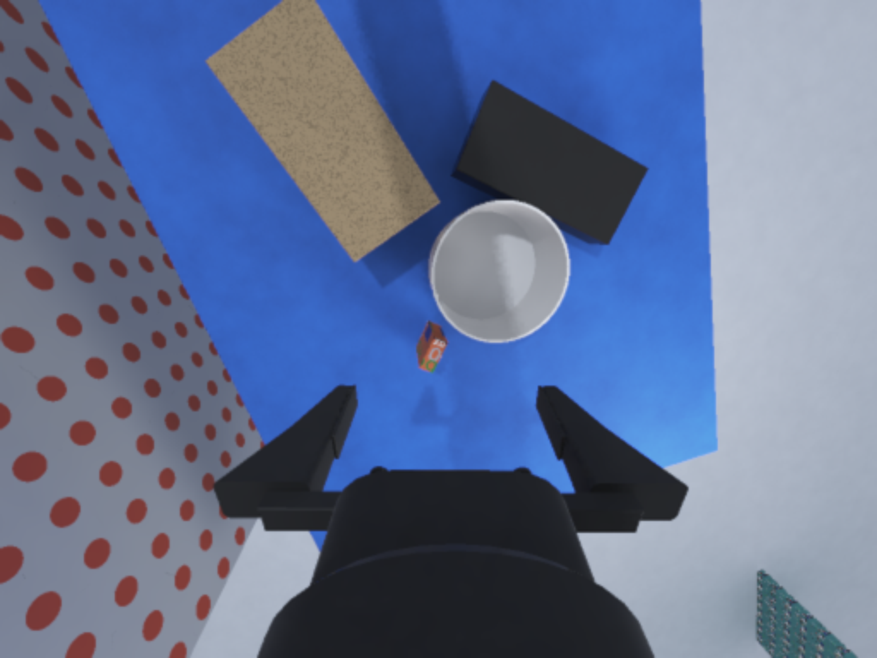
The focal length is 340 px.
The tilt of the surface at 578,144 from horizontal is 0 degrees.
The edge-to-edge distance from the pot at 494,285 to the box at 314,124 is 18mm.
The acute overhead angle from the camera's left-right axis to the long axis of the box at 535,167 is 23 degrees.
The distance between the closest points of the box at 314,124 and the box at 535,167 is 30mm.
